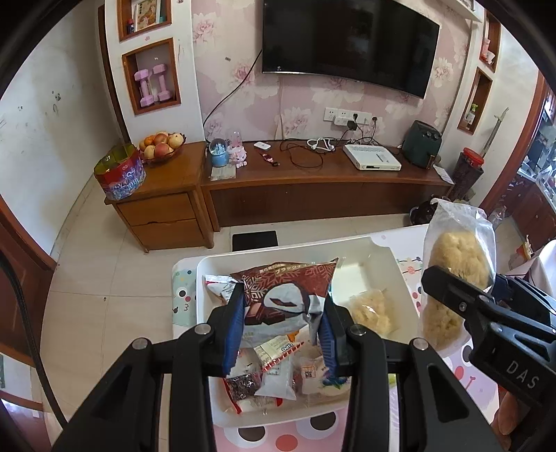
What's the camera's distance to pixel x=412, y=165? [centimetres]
122.9 cm.
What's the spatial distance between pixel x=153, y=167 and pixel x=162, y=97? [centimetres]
40.6 cm.
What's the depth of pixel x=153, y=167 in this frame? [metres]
0.905 m.
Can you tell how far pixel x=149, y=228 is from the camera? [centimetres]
100.1 cm.
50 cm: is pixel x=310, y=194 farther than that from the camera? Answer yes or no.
Yes.
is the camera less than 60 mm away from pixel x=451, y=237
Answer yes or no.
No.
